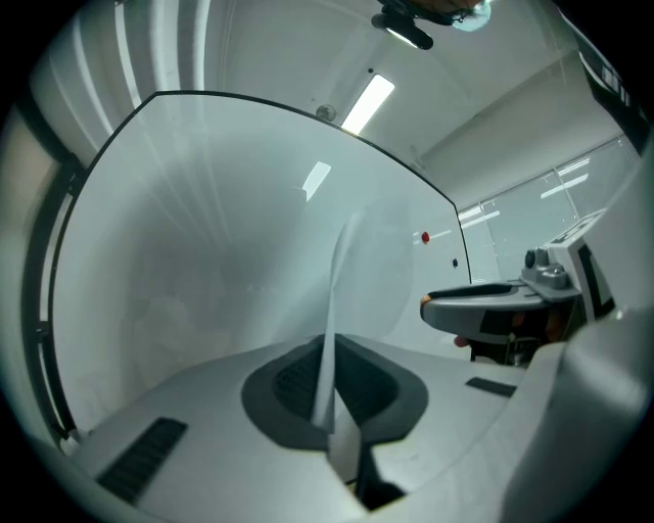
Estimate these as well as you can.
| depth gap pixel column 376, row 249 vs pixel column 212, row 313 | 0.135 metres. |
| range pixel column 376, row 249 to pixel column 298, row 254 | 0.153 metres. |
| farther target (pixel column 284, row 222, pixel column 322, row 187) | Pixel column 322, row 187. |
| depth to pixel column 293, row 191 | 0.241 metres. |
| pixel column 434, row 248 range from camera | 0.407 metres. |
| estimated depth of pixel column 298, row 254 | 0.222 metres. |
